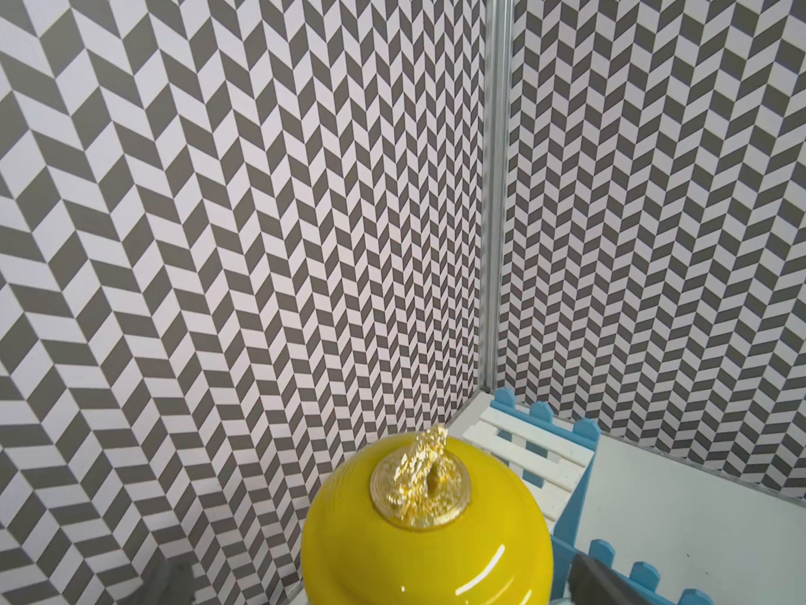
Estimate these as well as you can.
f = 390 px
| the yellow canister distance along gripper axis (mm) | 41 |
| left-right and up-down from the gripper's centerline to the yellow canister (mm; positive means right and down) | (27, 64) |
